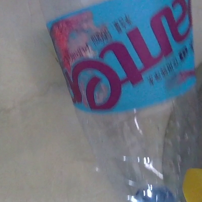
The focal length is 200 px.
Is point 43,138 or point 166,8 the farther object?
point 43,138

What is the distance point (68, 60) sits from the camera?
0.096m

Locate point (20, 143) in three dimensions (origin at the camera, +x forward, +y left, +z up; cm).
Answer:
(12.7, 5.3, -2.8)

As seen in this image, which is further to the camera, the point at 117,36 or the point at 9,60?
the point at 9,60

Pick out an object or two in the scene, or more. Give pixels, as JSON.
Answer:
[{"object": "clear plastic bottle", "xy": [125, 83]}]

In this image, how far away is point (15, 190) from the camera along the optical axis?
129 mm

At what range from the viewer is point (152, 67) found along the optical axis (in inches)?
3.45

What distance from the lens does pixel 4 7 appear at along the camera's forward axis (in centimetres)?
11.3

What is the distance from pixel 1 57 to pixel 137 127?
0.088 metres

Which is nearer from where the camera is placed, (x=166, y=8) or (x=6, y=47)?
(x=166, y=8)

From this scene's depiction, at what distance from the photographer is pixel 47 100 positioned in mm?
134

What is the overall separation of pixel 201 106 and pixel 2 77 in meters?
0.167

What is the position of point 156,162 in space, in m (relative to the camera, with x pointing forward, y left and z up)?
(0.119, -0.032, -0.036)

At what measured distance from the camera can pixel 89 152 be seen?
15.7cm

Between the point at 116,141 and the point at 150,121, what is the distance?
0.023 metres

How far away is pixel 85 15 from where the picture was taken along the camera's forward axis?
0.269 feet

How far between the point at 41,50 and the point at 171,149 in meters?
0.100

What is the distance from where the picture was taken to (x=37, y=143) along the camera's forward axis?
13.3cm
